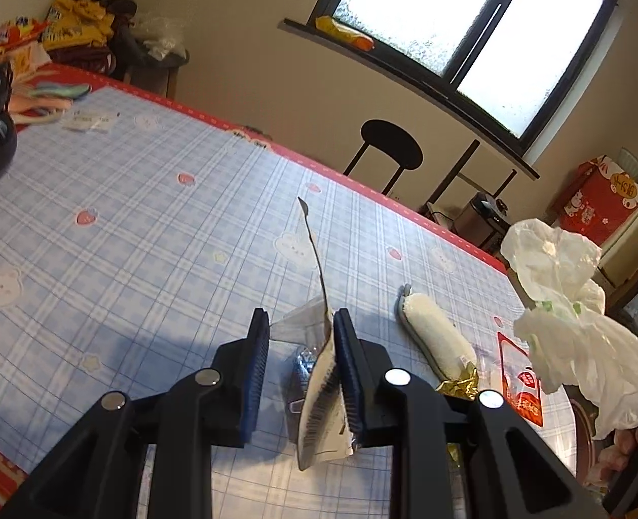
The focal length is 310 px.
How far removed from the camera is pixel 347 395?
8.7cm

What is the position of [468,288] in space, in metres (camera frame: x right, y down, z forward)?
(0.296, 0.061, 0.570)

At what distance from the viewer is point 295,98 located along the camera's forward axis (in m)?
1.185

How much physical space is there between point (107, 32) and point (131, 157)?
698 millimetres

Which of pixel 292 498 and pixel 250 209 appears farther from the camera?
pixel 250 209

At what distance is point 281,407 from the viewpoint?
270 mm

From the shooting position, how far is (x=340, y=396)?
0.122 metres

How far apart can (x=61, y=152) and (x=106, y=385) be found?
343 mm

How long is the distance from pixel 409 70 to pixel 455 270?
1064mm

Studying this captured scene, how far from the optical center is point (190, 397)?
0.070 metres

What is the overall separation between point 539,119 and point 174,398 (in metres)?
2.056

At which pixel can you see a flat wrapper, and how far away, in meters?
(319, 400), 0.113 meters

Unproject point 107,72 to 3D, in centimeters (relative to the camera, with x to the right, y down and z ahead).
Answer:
(-60.7, -53.4, 62.6)

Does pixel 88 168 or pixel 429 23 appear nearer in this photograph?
pixel 88 168

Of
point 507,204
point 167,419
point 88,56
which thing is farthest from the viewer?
point 507,204

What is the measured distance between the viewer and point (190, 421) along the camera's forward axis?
0.061m

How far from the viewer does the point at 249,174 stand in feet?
1.589

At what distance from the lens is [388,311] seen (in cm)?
42.3
